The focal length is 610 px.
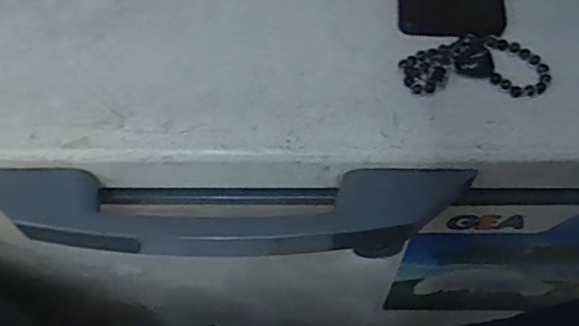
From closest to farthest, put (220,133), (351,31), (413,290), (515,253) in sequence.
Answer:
1. (220,133)
2. (351,31)
3. (515,253)
4. (413,290)

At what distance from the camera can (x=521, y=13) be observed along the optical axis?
463 millimetres

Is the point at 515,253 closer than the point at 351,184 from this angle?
No

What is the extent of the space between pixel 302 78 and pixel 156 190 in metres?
0.134

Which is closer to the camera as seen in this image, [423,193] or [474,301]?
[423,193]

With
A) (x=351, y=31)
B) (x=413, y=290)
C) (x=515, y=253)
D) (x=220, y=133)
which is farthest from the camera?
(x=413, y=290)

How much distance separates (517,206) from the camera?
1.540 feet

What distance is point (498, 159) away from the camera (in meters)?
0.415

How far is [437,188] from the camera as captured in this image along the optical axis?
44.5 cm

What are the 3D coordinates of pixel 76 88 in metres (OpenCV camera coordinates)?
(-0.150, -0.052, 0.433)

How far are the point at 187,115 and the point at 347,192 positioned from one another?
12.9cm

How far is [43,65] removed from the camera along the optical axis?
0.442 m

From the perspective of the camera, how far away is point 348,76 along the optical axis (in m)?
0.444

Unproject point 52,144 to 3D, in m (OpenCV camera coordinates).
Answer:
(-0.160, -0.013, 0.416)

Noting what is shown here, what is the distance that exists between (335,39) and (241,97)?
0.092 meters

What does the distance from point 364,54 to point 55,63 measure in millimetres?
225

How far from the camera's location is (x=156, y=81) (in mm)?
434

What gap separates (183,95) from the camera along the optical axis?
427 mm

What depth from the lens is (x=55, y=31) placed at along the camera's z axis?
45.9cm

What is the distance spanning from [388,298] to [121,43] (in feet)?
1.280

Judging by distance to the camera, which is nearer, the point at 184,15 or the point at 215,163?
the point at 215,163

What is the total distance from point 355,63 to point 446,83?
0.068 m

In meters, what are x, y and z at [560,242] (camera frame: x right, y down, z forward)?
(0.232, 0.068, 0.526)
